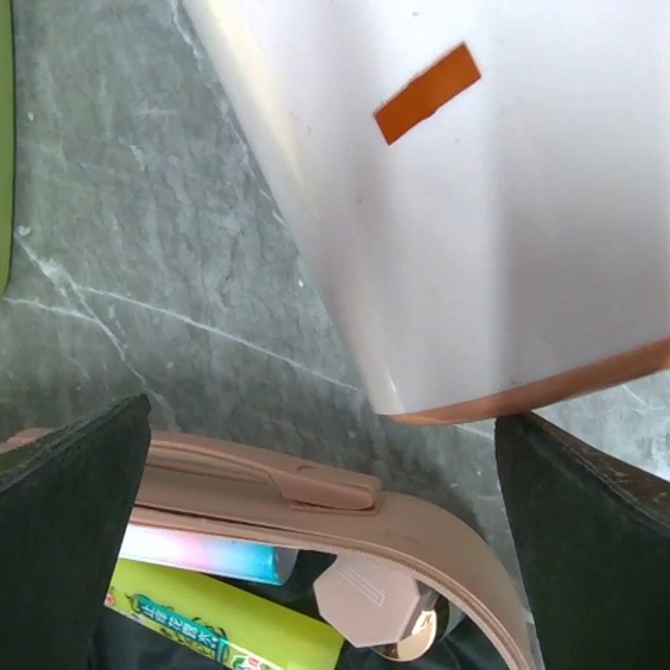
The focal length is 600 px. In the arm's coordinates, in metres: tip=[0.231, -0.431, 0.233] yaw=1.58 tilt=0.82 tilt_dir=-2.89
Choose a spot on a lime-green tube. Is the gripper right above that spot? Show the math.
Lime-green tube: at (243, 631)
Where the gripper would land: (426, 332)
Gap right in the picture ≈ -0.094 m
Gap up in the picture ≈ -0.170 m
Picture right, in the arm's axes = (cos(yaw), sin(yaw)) = (cos(1.58), sin(1.58)) = (-0.009, 1.000)
Picture up, in the arm's axes = (-sin(yaw), cos(yaw)) = (-1.000, -0.009)
Move = gap right × picture right + gap up × picture up = -0.094 × (-0.009, 1.000) + (-0.170) × (-1.000, -0.009) = (0.171, -0.092) m
Target = tip + move = (0.231, -0.431) + (0.171, -0.092) = (0.402, -0.523) m
Distance to move = √(0.171² + (-0.092)²) = 0.194 m
Lined up (within 0.02 m)? 0.194 ≥ 0.02, so no
